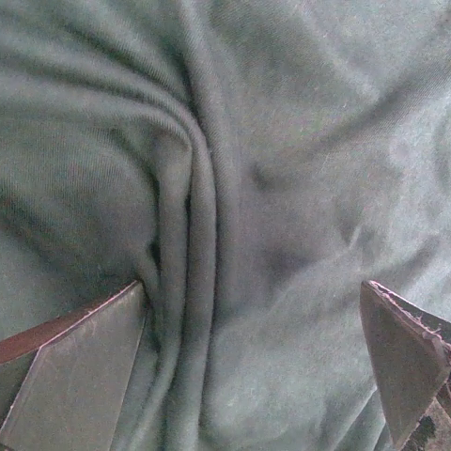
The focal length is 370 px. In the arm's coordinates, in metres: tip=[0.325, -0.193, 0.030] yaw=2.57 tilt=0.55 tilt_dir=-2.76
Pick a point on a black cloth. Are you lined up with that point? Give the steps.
Black cloth: at (252, 157)
Where the gripper would land: (245, 277)
Gap right in the picture ≈ 0.006 m
Gap up in the picture ≈ 0.050 m
Picture right, in the arm's axes = (cos(yaw), sin(yaw)) = (cos(2.57), sin(2.57)) = (-0.841, 0.541)
Picture up, in the arm's axes = (-sin(yaw), cos(yaw)) = (-0.541, -0.841)
Move = gap right × picture right + gap up × picture up = 0.006 × (-0.841, 0.541) + 0.050 × (-0.541, -0.841) = (-0.032, -0.039) m
Goal = tip + move = (0.325, -0.193) + (-0.032, -0.039) = (0.293, -0.232) m
Length of the move = √((-0.032)² + (-0.039)²) = 0.050 m
Lined up (within 0.02 m)? 0.050 ≥ 0.02, so no
